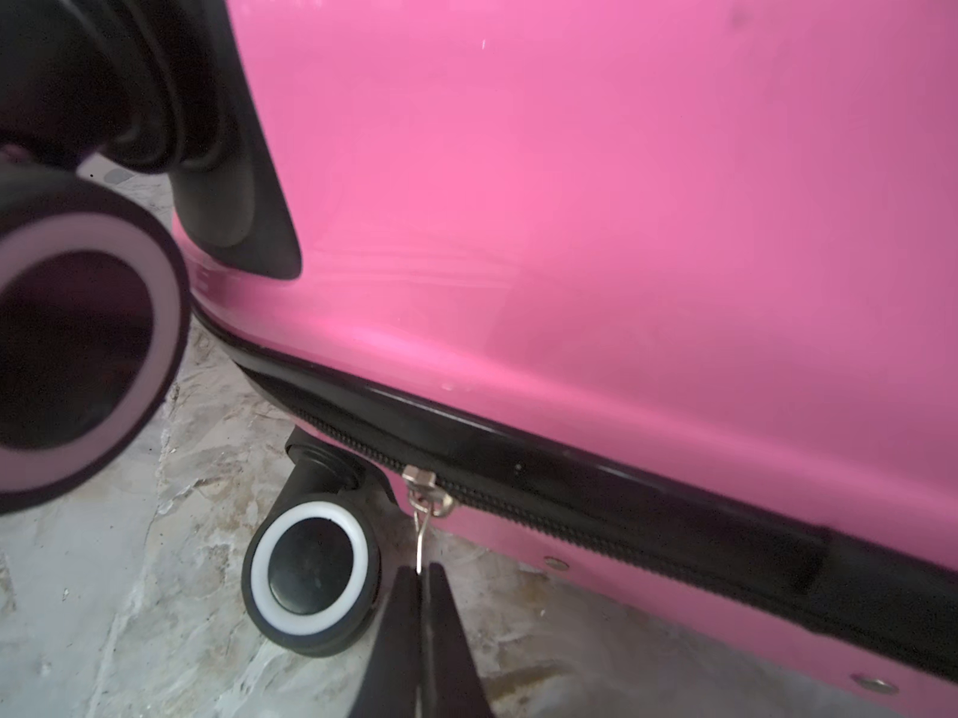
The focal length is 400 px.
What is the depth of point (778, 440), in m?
0.06
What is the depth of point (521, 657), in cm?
17.6
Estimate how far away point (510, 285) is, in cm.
6.3
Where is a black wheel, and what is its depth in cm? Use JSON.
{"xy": [310, 577], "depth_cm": 15.9}
